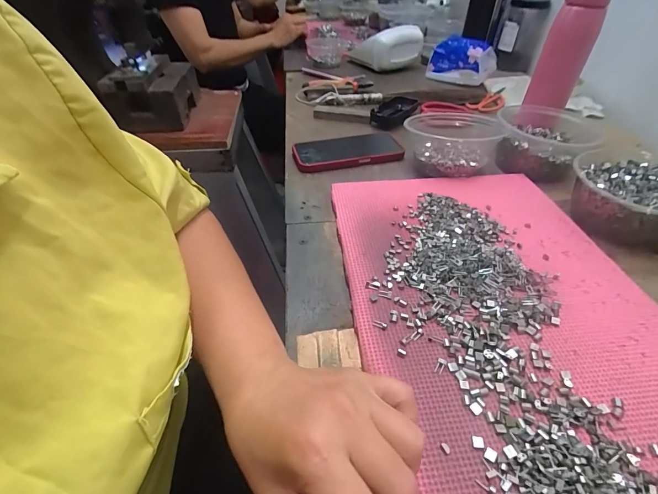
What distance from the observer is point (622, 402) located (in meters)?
0.238

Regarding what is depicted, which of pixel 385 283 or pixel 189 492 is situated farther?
pixel 189 492

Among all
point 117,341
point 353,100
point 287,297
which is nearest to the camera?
point 117,341

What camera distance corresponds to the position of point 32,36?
0.596 feet

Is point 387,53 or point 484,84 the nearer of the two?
point 484,84

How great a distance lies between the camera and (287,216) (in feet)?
1.388

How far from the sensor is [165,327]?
0.206 m

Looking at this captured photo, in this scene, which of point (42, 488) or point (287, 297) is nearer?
point (42, 488)

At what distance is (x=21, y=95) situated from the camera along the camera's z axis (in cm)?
17.7

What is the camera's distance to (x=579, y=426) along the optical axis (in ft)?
0.741

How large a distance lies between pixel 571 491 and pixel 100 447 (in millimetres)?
251

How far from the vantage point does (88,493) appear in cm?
14.4

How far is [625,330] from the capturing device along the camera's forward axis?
28.4 centimetres

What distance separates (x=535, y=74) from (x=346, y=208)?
1.460 ft

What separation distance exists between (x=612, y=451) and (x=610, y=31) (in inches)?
31.32

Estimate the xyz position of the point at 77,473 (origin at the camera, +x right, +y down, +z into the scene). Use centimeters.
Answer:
(-10.8, 9.7, 14.6)

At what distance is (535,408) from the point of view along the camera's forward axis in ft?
0.772

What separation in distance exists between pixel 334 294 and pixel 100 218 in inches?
7.90

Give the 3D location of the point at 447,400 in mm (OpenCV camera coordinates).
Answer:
(84, 109, 241)

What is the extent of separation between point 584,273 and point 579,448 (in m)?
0.176

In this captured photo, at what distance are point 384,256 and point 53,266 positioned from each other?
0.863 ft

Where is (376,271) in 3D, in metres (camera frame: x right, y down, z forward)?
(0.047, 0.024, 0.334)

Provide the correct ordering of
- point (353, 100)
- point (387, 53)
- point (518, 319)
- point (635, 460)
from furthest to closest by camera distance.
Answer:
point (387, 53) → point (353, 100) → point (518, 319) → point (635, 460)
